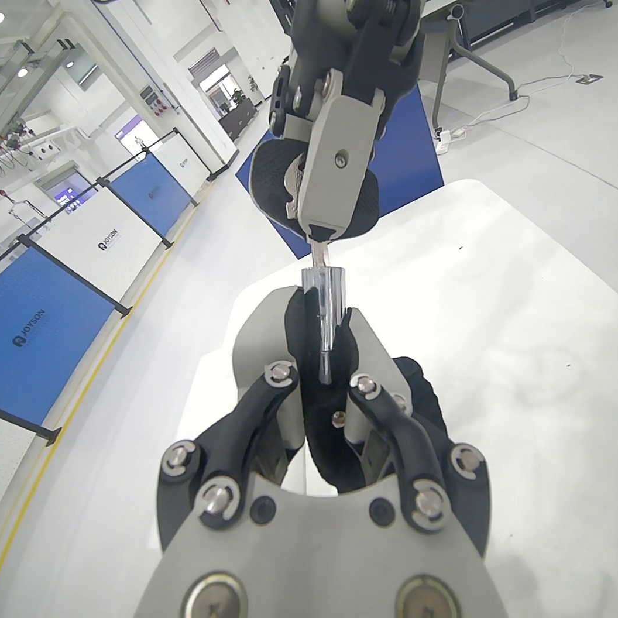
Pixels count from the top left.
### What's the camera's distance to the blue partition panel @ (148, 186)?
412.8cm

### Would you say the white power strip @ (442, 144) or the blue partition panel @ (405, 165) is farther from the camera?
the white power strip

